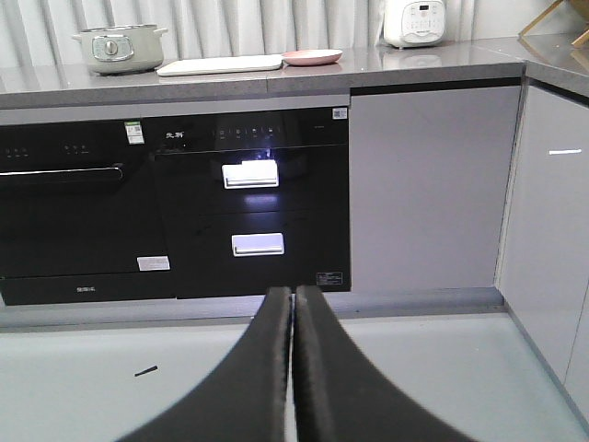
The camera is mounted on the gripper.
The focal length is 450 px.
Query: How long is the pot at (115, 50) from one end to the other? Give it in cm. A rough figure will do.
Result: Roughly 23cm.
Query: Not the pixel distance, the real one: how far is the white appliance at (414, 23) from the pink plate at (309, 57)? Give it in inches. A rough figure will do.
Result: About 18in apart.
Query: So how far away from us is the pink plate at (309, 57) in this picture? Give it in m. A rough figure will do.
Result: Estimated at 1.35m.
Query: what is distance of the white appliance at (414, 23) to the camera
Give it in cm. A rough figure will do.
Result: I'd estimate 155cm.
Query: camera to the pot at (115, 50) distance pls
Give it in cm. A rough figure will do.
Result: Roughly 138cm.
